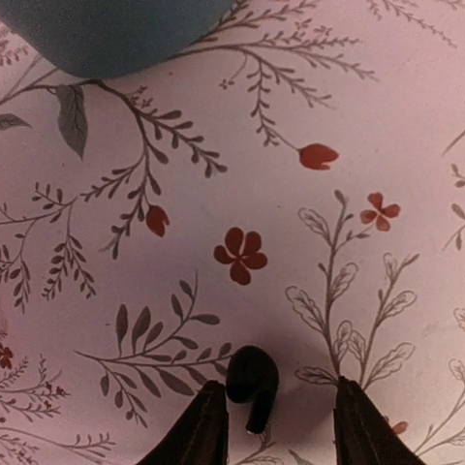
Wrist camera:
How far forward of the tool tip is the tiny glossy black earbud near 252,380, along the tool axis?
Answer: 5 mm
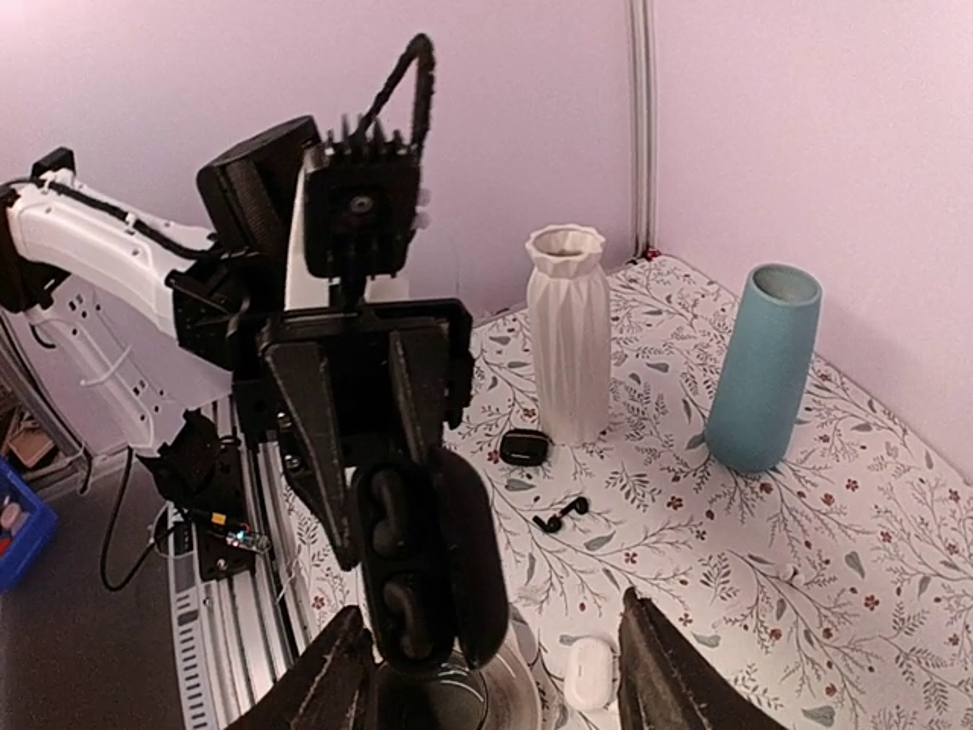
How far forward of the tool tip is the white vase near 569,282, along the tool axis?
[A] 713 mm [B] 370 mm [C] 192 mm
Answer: [B] 370 mm
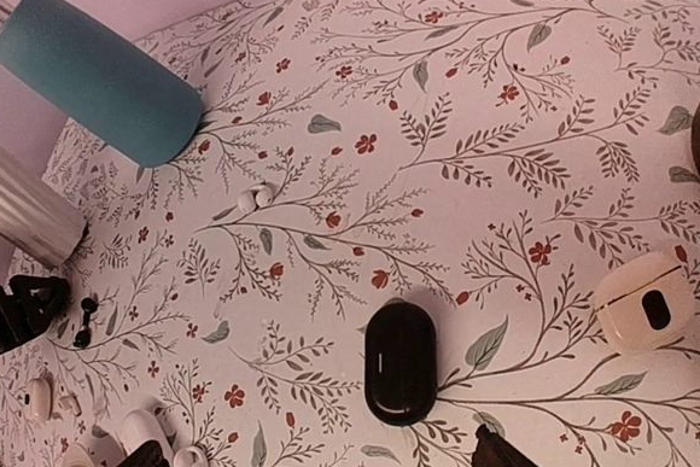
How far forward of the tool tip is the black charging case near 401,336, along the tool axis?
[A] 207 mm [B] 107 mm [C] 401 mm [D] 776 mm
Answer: [B] 107 mm
